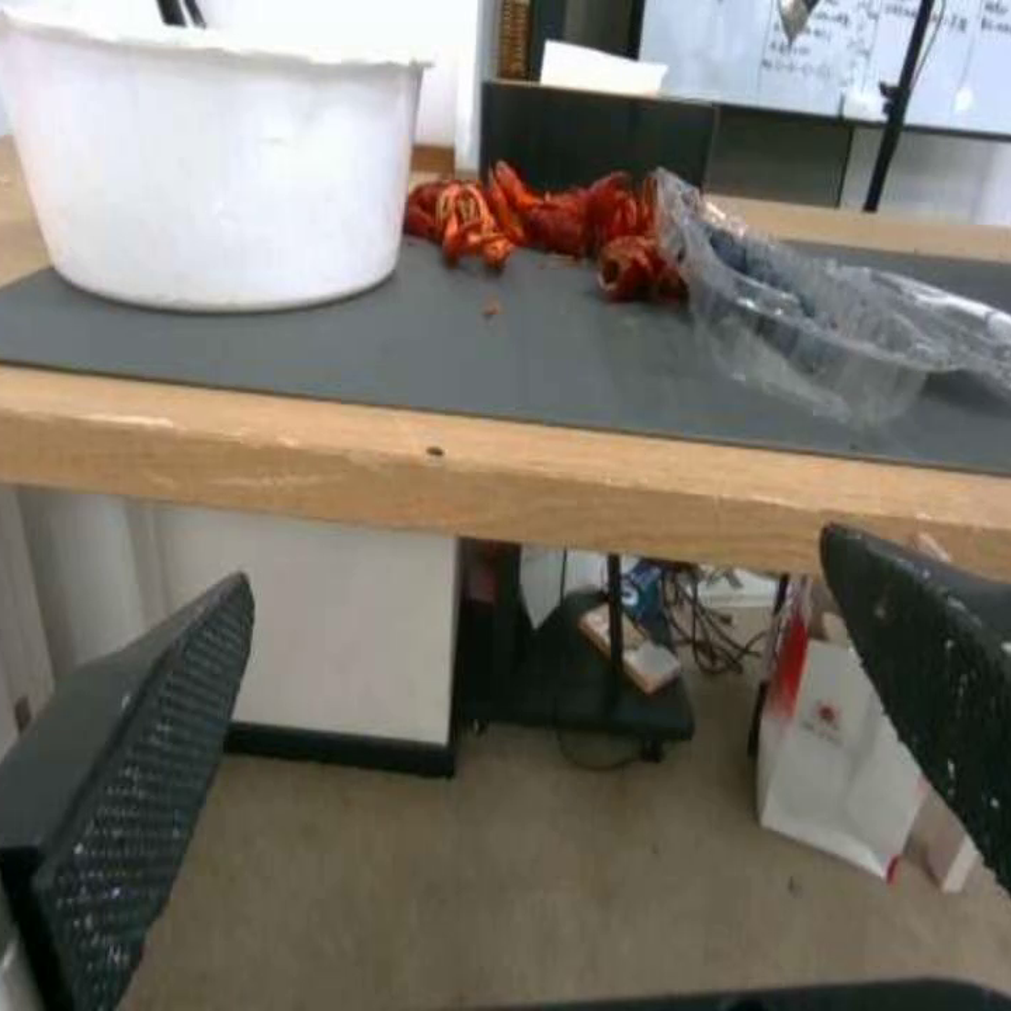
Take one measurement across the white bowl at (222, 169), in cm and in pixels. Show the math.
Physical size: about 18.2 cm
Opposite edges: (17, 146), (405, 190)
Apparent size = sqrt((405 - 17)^2 + (190 - 146)^2) = 390 px
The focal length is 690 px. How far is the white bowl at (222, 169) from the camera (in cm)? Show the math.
Distance from the camera = focal length * physical size / apparent size = 690 * 18.2 / 390 = 32.2 cm
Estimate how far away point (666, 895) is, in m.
1.052
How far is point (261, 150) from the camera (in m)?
0.295
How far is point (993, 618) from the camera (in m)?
0.084
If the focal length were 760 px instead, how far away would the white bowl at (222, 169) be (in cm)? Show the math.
Distance from the camera = focal length * physical size / apparent size = 760 * 18.2 / 390 = 35.5 cm
